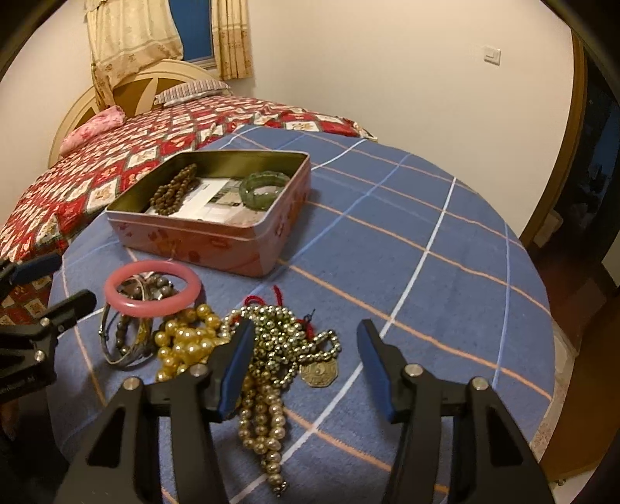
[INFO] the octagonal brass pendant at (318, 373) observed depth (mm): 132
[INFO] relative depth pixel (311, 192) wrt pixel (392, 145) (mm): -1095
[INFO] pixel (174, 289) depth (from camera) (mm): 156
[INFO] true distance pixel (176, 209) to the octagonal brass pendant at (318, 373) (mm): 242
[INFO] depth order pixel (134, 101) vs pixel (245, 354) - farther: pixel (134, 101)
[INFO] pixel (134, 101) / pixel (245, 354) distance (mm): 2428
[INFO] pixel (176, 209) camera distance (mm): 254
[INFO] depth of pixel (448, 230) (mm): 225
